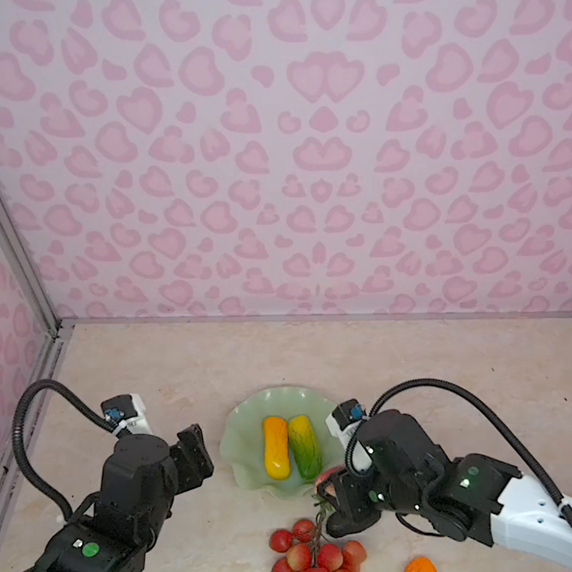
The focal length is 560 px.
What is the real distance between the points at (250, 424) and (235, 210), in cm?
40.9
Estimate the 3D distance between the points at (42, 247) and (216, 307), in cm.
37.0
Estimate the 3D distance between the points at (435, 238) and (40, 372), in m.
0.873
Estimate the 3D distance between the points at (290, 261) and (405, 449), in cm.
65.5
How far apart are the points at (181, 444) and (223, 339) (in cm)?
54.5
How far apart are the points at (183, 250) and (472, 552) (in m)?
0.774
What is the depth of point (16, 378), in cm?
115.1
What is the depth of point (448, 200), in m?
1.055
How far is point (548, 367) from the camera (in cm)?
115.3
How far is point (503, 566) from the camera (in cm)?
88.6
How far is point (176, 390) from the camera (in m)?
1.116
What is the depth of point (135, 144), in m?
0.969
